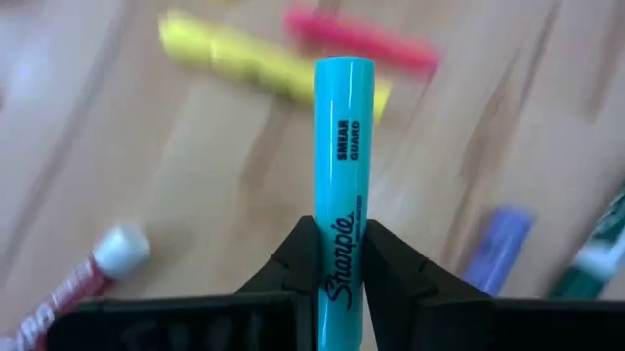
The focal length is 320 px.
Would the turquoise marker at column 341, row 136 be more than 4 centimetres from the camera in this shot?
yes

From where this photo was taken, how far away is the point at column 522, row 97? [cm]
18.0 centimetres

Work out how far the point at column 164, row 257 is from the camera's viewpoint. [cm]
16.1 centimetres

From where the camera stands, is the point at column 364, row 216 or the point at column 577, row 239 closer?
the point at column 364, row 216

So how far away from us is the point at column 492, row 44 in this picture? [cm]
18.2 centimetres

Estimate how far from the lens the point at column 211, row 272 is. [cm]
16.1 centimetres

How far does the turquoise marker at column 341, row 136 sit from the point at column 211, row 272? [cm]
11.1 centimetres

